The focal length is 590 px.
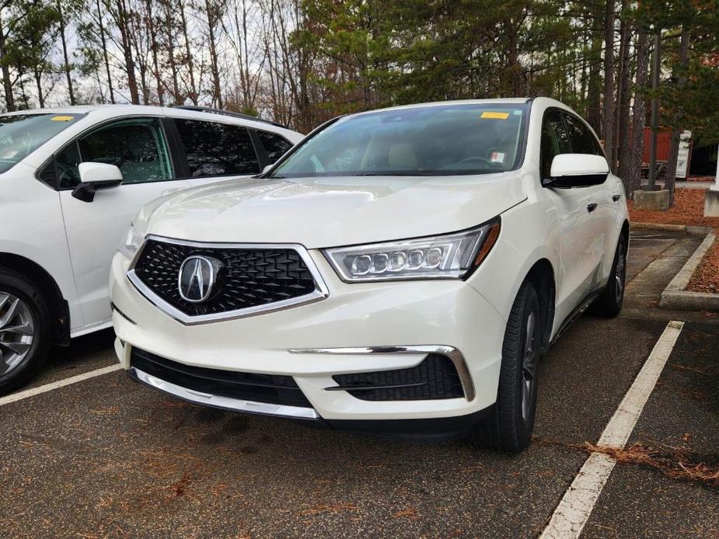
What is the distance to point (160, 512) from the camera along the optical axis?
2.31 m

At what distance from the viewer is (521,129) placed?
332 centimetres

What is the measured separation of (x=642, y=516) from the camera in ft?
7.34

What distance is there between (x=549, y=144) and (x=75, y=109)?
10.8ft

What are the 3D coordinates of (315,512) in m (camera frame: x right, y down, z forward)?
(-0.17, 0.94, 2.30)

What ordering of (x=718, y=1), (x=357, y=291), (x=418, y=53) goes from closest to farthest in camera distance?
(x=357, y=291), (x=718, y=1), (x=418, y=53)

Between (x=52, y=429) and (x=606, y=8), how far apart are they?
63.0 ft

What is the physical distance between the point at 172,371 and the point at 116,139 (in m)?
2.39

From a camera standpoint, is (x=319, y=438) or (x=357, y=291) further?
(x=319, y=438)

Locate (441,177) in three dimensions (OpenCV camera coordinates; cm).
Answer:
(41, -46, 294)

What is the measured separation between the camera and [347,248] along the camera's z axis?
7.11ft

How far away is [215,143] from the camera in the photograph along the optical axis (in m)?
4.96

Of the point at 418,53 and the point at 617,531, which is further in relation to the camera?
the point at 418,53

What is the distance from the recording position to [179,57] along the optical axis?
81.4 ft

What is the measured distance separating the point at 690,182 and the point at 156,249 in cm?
2994

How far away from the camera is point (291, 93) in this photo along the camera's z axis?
93.4 ft

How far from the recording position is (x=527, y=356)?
9.02 ft

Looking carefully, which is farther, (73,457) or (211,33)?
(211,33)

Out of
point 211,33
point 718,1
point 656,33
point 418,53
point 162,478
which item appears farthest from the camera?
point 211,33

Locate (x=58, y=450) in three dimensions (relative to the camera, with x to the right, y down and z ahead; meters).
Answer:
(-1.42, 0.86, 2.81)

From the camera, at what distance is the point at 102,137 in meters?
4.12

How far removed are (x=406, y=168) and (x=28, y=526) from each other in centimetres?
241

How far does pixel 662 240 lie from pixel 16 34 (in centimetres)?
1562
